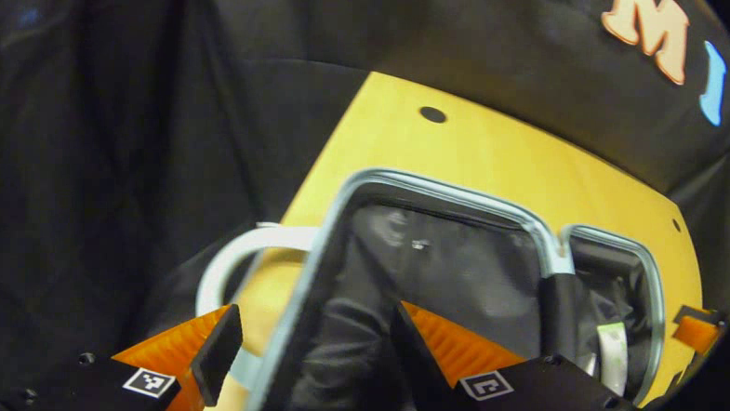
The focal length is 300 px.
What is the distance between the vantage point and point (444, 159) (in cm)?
44.6

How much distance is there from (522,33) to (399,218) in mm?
490

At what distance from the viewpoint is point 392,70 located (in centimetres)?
59.1

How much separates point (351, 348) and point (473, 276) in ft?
0.426

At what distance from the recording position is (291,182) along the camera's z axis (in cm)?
86.4

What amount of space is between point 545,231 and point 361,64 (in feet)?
1.750

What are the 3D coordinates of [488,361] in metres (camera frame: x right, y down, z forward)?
(0.046, 0.062, 0.085)

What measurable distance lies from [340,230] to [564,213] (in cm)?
40.5

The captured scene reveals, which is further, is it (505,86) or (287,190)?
(287,190)

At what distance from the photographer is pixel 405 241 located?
0.886ft

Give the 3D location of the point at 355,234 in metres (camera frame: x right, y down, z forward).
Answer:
(-0.008, 0.030, 0.267)

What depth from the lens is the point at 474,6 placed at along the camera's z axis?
416 mm

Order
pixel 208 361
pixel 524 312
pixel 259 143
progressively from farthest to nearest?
pixel 259 143 → pixel 524 312 → pixel 208 361

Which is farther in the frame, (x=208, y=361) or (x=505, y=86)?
(x=505, y=86)

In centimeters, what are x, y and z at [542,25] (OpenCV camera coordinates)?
(36.4, -37.6, 39.6)

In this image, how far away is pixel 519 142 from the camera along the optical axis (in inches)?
21.31

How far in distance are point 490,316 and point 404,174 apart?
0.172 metres

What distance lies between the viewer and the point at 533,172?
481 millimetres

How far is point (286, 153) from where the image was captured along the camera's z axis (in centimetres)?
77.7

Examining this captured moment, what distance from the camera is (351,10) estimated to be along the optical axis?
48.0 cm

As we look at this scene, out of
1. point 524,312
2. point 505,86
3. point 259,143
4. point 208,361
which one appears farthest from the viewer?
point 259,143

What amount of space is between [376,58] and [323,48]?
4.71 inches

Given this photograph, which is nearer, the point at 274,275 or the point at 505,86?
the point at 274,275
